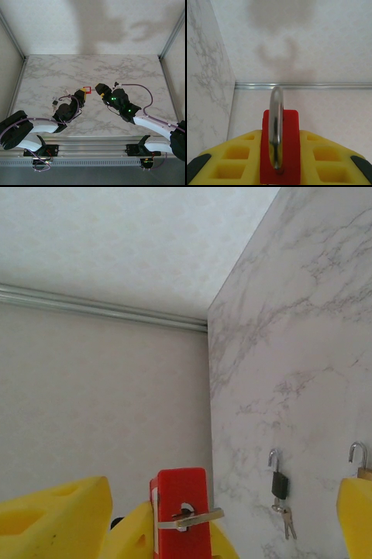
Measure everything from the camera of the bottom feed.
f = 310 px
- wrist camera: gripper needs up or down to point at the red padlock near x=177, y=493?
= down
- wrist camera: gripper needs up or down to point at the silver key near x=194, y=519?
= down
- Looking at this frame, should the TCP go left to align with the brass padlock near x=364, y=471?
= No
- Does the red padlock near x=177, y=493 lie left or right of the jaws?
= left
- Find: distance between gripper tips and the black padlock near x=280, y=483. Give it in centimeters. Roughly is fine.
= 34
